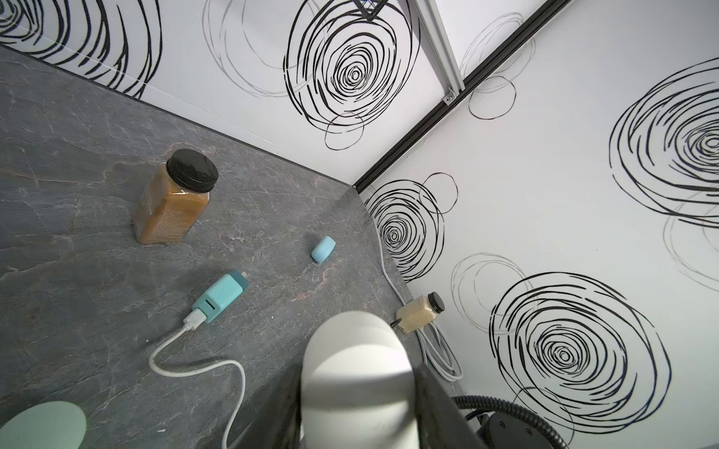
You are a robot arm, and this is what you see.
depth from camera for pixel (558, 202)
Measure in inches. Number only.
23.9
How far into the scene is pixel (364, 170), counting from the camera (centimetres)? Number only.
86.7
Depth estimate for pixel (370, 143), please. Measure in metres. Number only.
0.772
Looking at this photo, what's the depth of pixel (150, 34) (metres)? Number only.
0.363
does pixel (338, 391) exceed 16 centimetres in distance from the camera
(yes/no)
no
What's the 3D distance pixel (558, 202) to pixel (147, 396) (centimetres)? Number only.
79.8
